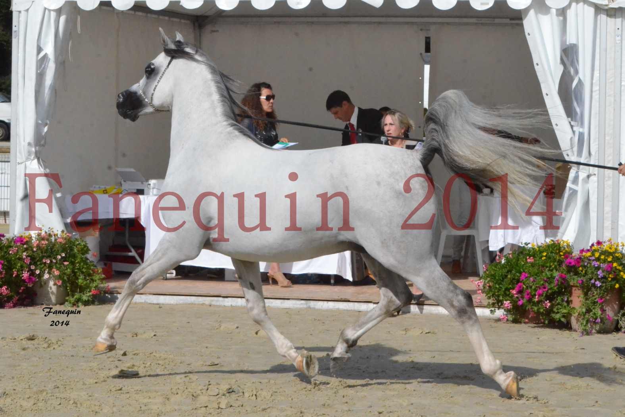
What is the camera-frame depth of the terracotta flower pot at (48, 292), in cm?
1443.7
